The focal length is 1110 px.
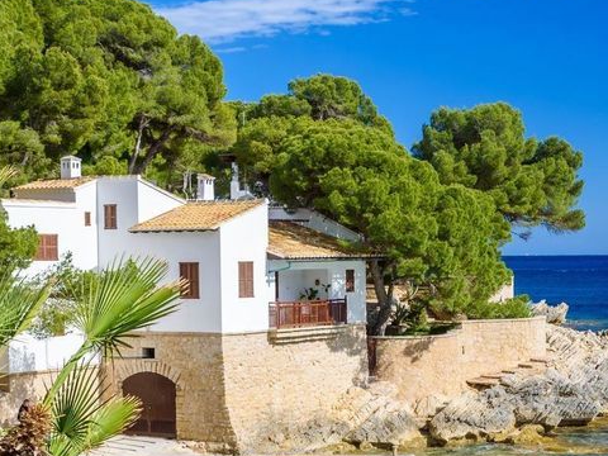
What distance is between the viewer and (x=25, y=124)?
37.0 m

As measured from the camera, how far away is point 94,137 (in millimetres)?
40774

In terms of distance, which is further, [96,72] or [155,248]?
[96,72]

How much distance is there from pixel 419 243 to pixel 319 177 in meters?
3.86

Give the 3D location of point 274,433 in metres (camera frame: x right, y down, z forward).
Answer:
(-0.82, 5.76, 31.20)

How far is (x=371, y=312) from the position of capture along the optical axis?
38.4m

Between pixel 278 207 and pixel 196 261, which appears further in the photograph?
pixel 278 207

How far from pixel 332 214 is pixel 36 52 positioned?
36.5ft

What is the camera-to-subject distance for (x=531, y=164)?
174 feet

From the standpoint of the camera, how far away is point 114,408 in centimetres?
762

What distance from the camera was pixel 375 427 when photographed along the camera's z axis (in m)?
32.6

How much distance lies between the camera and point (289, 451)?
102ft

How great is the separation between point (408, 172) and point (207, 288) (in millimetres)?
9288

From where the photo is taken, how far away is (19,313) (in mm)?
7905

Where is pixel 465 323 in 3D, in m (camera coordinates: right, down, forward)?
(5.51, 3.26, 37.64)

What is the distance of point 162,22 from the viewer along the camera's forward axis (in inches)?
1843

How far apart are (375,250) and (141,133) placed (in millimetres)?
14342

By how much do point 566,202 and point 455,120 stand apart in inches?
285

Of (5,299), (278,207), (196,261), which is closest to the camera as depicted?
(5,299)

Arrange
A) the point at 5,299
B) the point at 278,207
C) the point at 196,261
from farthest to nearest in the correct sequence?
the point at 278,207, the point at 196,261, the point at 5,299

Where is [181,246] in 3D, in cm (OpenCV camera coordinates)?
(-325, 51, 3074)

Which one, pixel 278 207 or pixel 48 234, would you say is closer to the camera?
pixel 48 234

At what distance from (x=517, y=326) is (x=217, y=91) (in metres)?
18.0
